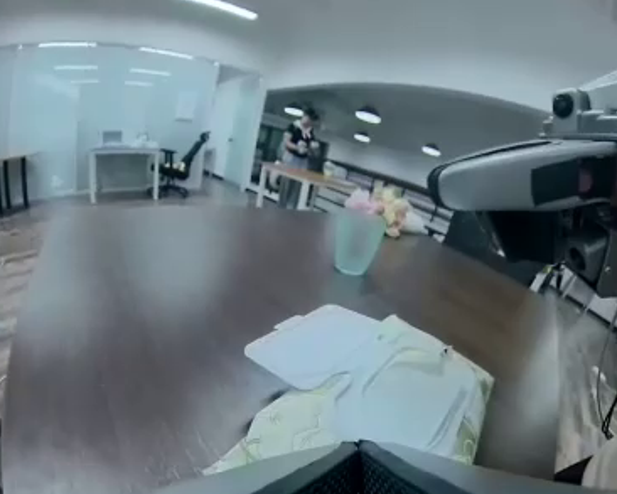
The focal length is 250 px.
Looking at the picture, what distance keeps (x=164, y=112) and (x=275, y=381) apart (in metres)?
5.242

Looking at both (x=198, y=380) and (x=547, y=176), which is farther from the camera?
(x=198, y=380)

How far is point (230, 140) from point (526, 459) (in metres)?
6.346

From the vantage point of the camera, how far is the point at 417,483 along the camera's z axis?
5.0 cm

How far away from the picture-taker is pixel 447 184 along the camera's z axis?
0.418 feet

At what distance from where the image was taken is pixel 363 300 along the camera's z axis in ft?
1.178

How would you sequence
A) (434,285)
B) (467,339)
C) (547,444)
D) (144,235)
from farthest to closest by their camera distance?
(434,285)
(144,235)
(467,339)
(547,444)

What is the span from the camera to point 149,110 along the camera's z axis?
3950 mm

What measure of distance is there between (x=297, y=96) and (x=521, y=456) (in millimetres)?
6934

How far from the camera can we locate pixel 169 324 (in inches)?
9.01

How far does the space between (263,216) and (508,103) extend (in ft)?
9.189

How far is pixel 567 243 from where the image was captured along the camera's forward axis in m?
0.129

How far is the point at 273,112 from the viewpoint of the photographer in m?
6.010

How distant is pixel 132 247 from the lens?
37.1cm

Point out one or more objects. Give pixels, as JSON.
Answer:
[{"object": "wet wipes pack", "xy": [391, 381]}]

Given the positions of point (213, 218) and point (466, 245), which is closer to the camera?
point (213, 218)

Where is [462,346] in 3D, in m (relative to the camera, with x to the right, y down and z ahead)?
(0.214, 0.131, 0.294)

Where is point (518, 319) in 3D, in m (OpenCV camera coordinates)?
(0.464, 0.138, 0.435)
